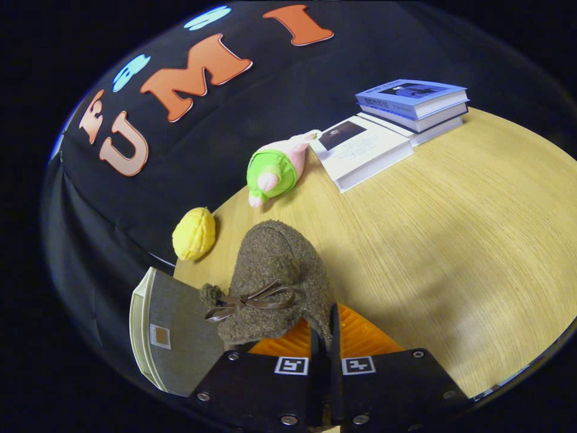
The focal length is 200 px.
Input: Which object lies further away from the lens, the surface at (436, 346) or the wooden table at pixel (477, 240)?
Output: The wooden table at pixel (477, 240) sits farther back.
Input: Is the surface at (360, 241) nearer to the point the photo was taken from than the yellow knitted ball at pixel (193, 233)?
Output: Yes
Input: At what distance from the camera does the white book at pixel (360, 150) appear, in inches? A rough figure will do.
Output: Roughly 13 inches.
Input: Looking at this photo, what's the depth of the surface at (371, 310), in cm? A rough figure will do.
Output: It's about 19 centimeters away.
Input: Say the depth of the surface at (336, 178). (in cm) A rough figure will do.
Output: It's 32 centimeters away.
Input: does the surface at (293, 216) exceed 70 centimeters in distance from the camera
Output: No
